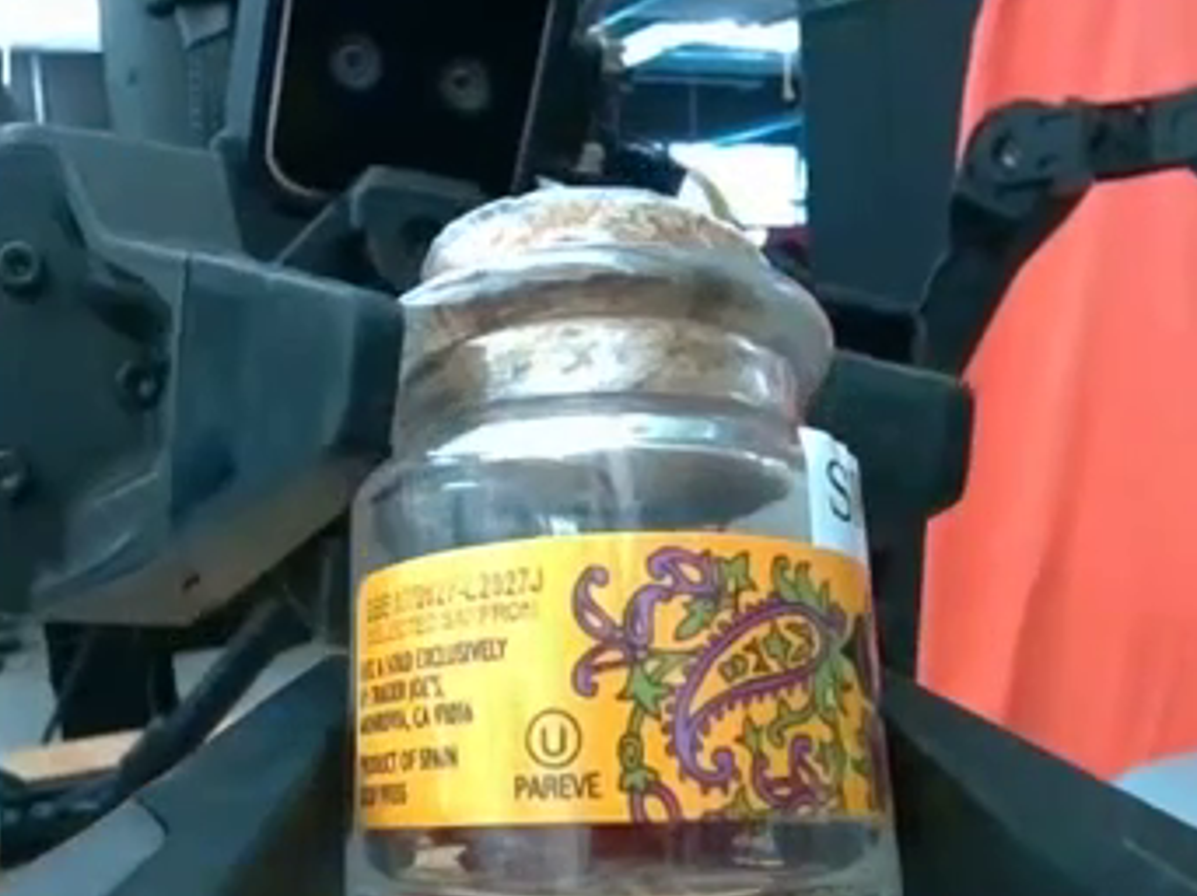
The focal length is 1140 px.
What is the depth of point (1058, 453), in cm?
195.8
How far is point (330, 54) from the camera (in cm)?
17.9
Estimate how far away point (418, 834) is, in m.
0.081
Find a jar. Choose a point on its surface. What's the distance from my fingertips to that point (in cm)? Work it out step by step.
Where the fingertips would meet: at (594, 724), depth ≈ 11.0 cm
Jar: at (624, 806), depth ≈ 7.6 cm
Ahead = object depth - fingertip depth = 7.6 - 11.0 = -3.4 cm
Right of the fingertips ≈ -0.1 cm
Down from the fingertips ≈ 0.0 cm
Straight-line distance = √(ahead² + right² + down²) = √((-3.4)² + (-0.1)² + 0.0²) = 3.4 cm
